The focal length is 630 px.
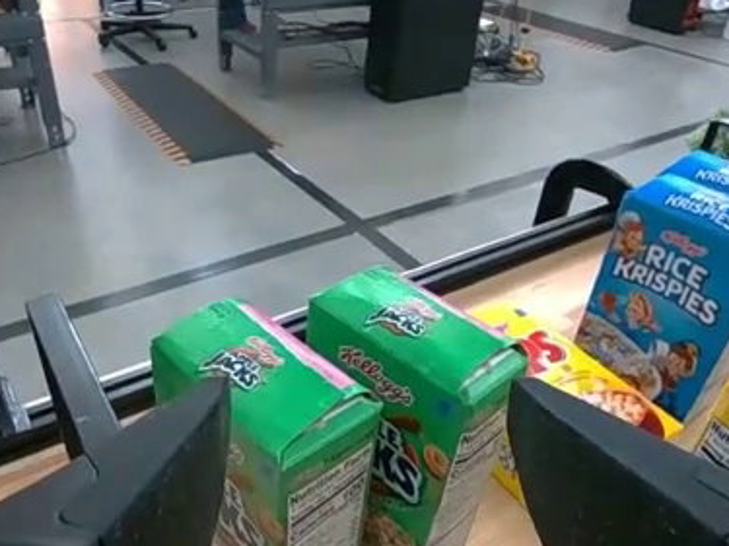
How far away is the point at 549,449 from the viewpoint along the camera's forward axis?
9.2cm

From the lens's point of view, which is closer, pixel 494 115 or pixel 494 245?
pixel 494 245

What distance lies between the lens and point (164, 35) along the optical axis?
4.536 m

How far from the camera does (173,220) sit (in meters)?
2.352

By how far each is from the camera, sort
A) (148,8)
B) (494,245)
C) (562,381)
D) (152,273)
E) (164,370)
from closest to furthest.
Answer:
(164,370) → (562,381) → (494,245) → (152,273) → (148,8)

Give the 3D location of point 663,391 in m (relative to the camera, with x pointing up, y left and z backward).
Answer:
(-0.066, -0.165, -0.357)

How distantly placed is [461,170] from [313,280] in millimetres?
1156

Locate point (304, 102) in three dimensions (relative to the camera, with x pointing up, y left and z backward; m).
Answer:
(0.962, 0.346, -3.578)

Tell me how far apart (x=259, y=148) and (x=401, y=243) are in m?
1.003

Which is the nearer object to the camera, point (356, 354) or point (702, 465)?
point (702, 465)

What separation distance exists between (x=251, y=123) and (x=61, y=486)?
331.8cm

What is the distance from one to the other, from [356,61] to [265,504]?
435.2 centimetres

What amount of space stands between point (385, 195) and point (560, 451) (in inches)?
103.42

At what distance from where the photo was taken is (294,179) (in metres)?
2.723

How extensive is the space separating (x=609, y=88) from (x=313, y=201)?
8.232 ft

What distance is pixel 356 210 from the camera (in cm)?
254.8

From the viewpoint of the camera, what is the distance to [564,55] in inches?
182.33

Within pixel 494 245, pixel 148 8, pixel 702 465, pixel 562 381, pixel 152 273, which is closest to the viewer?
pixel 702 465

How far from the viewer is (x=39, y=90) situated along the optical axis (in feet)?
9.168

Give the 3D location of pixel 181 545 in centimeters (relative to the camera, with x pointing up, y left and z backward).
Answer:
(-3.5, 2.3, -7.7)

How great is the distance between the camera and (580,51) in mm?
4757

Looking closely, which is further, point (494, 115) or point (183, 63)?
point (183, 63)

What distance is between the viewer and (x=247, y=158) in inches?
113.72
